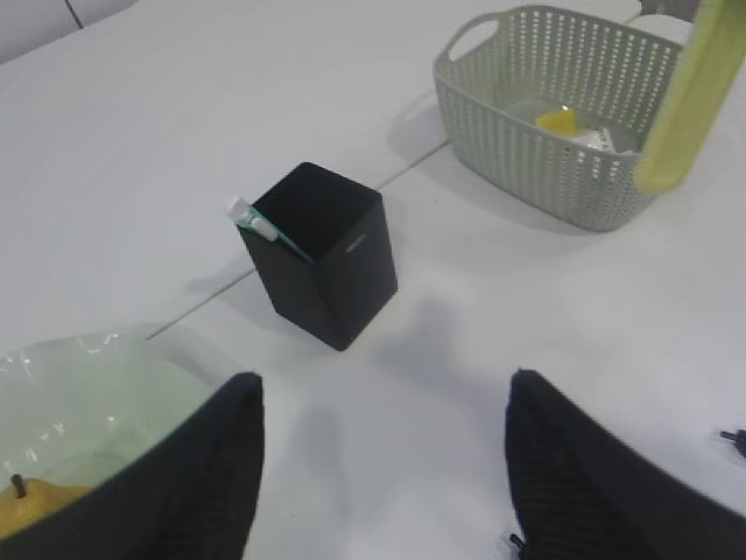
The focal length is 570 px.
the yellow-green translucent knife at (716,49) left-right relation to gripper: right
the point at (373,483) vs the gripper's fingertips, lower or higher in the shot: lower
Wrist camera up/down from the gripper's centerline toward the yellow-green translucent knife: up
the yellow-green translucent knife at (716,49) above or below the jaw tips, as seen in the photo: above
